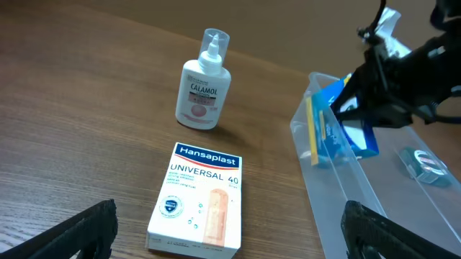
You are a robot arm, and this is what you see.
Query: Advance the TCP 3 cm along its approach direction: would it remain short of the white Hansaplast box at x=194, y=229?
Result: yes
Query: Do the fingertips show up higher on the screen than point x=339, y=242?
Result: yes
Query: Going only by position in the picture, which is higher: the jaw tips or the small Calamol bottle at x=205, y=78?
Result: the small Calamol bottle at x=205, y=78
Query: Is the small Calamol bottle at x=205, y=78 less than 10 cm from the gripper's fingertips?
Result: no
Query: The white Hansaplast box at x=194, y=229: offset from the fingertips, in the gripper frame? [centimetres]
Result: left by 3.1, then down by 9.5, then forward by 7.3
